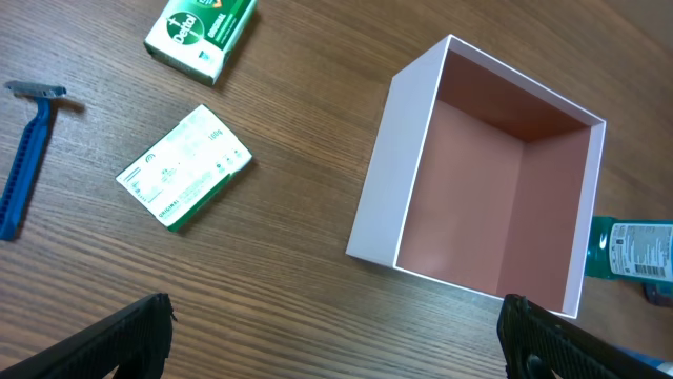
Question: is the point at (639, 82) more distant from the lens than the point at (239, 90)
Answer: yes

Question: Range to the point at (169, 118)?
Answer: about 281 millimeters

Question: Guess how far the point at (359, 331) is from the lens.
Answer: about 322 millimeters

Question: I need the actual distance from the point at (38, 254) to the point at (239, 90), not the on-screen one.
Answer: about 196 millimeters

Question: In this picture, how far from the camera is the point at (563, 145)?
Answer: about 357 millimeters

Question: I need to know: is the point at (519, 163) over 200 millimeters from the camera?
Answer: yes

